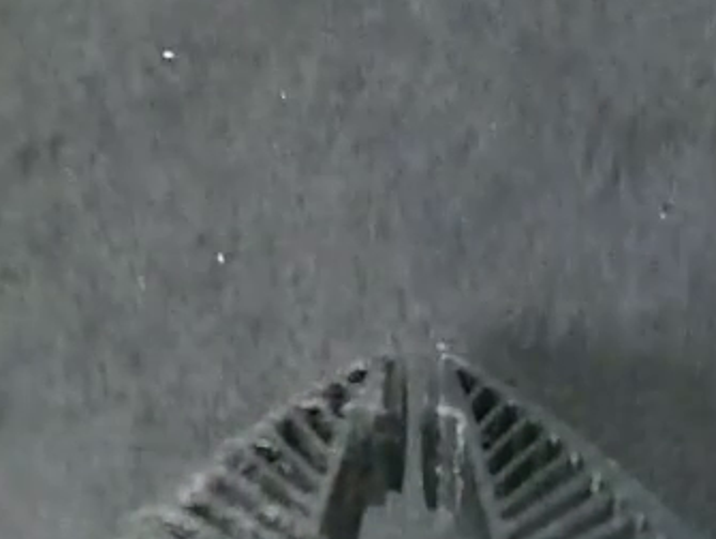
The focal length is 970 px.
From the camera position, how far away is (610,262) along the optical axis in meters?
0.128

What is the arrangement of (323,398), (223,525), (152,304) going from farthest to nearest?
1. (152,304)
2. (323,398)
3. (223,525)

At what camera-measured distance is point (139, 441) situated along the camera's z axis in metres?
0.142

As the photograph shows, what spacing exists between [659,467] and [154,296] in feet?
0.241

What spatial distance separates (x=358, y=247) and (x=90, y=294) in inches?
1.54

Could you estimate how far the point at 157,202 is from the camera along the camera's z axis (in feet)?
0.469

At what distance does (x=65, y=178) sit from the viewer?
14.6 centimetres

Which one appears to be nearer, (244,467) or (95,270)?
(244,467)

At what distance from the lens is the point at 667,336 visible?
0.127m

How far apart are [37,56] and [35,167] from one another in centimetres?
1.6

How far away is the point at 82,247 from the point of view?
14.5 cm

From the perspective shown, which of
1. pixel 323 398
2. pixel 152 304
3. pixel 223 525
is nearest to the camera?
pixel 223 525

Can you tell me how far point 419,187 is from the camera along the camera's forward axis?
134mm

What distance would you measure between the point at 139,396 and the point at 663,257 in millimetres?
75

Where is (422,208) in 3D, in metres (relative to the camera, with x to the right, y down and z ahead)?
(0.009, -0.008, 0.134)

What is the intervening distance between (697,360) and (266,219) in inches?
2.46

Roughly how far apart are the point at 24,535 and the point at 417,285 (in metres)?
0.066

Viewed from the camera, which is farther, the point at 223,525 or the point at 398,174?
the point at 398,174

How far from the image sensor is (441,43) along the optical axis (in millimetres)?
134

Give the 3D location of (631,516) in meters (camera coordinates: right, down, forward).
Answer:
(0.027, 0.024, 0.094)

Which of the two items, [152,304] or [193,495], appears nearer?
[193,495]

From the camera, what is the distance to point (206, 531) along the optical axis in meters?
0.096

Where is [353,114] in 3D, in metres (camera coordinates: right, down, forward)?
(-0.001, -0.022, 0.136)
